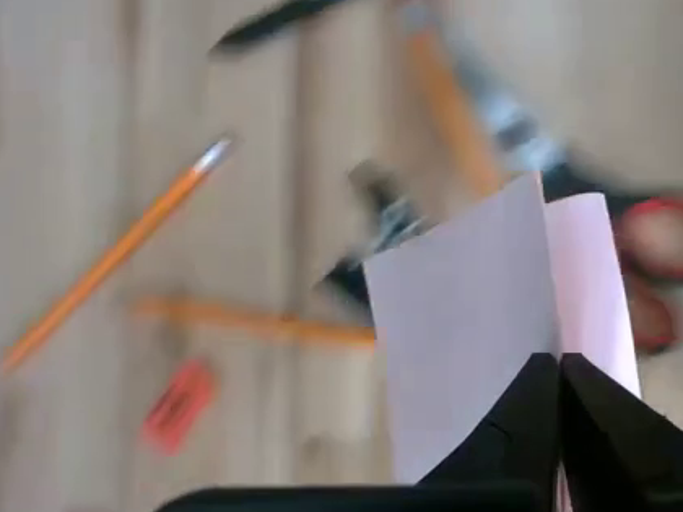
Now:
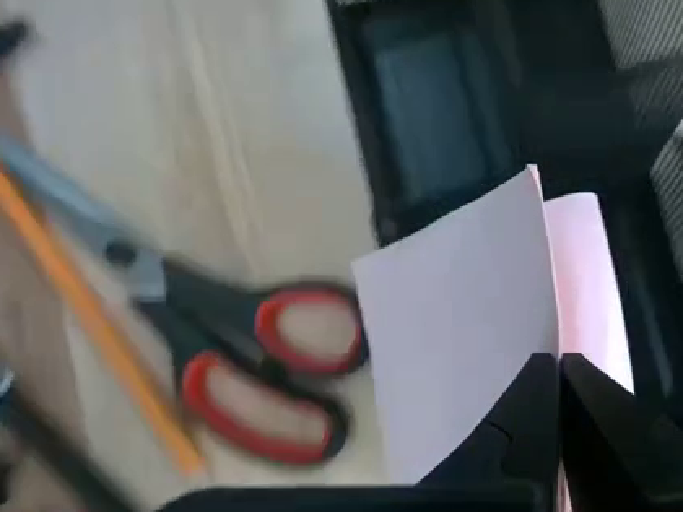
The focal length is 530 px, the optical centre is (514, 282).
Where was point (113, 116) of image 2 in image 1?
[537, 14]
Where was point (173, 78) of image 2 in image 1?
out of view
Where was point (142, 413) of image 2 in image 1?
hidden
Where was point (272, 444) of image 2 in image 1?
hidden
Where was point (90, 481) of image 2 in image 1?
hidden
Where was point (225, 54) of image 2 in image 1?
out of view
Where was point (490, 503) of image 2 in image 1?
on the gripper
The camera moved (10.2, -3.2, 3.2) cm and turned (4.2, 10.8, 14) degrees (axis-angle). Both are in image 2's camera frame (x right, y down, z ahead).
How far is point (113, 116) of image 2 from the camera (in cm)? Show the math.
In image 1: (537, 14)
Lens distortion: small
With the camera's turn undone = (537, 14) rotated by (-4.2, -10.8, -14) degrees = (378, 70)
Parallax in x = 378 − 113 = 265 px
Pixels from centre = 378 − 514 = -136 px
Depth = (focal length × move right − pixels from centre × move ahead) ÷ parallax = (530 × 10.2 − (-136) × 3.2) ÷ 265 = (5406 − (-435.2)) ÷ 265 = 5841.2 ÷ 265 = 22.0 cm
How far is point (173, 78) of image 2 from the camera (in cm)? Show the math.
In image 1: out of view, so can't triangulate
Depth by eye ≈ 21.6 cm
